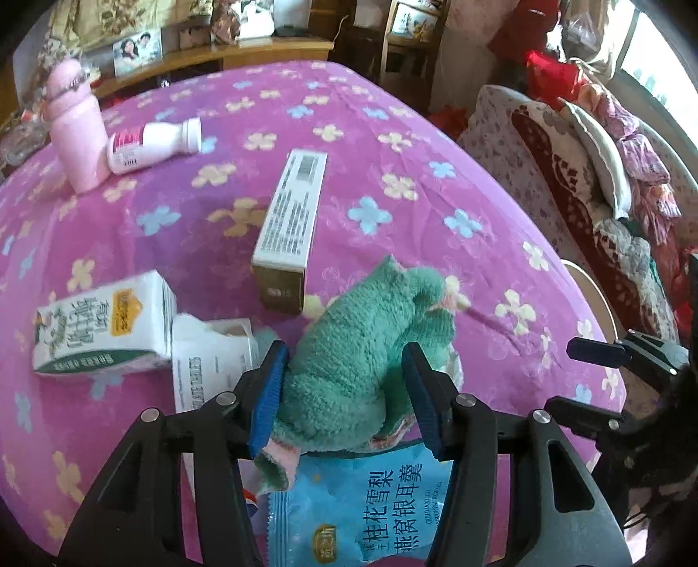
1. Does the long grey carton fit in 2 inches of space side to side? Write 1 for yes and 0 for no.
1
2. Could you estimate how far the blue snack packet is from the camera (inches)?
about 3.8 inches
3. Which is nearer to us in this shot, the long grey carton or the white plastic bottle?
the long grey carton
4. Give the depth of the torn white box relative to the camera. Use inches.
about 4.9 inches
